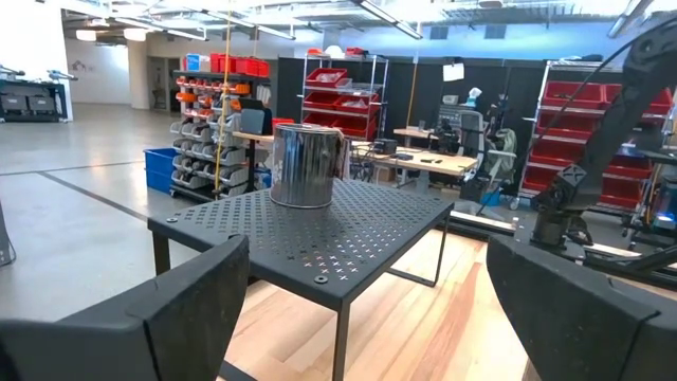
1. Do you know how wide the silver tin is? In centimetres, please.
7.0 centimetres
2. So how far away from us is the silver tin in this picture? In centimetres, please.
38.7 centimetres
